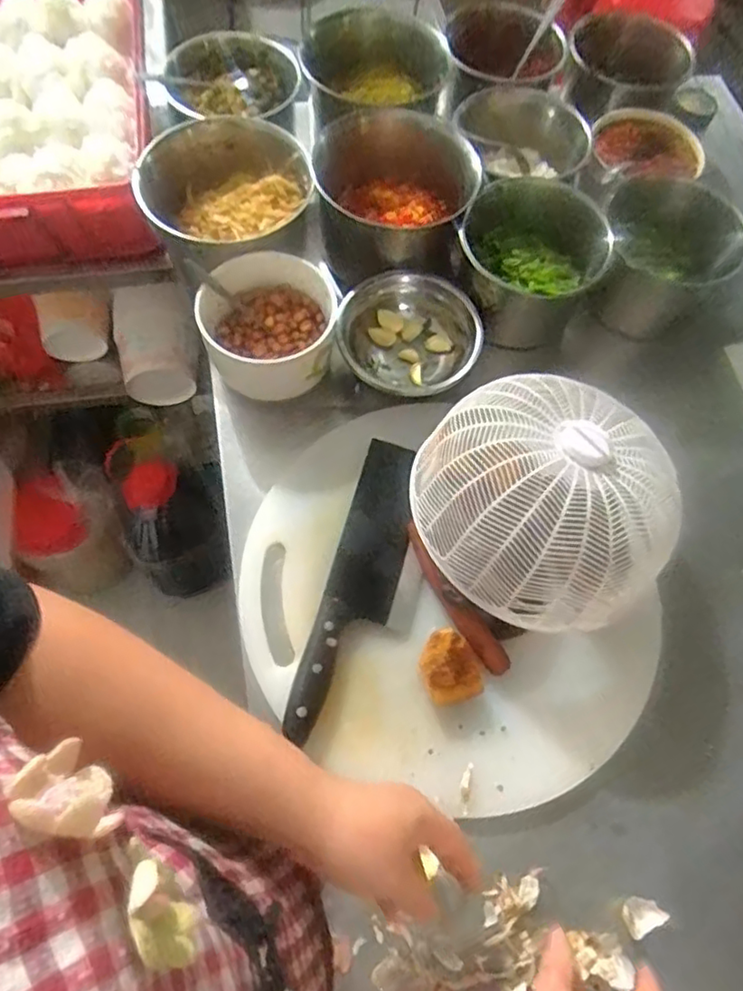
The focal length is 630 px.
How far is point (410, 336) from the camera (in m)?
0.637
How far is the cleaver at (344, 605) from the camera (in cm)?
58.3
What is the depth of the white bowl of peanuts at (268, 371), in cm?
65.5
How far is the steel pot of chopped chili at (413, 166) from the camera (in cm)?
71.7
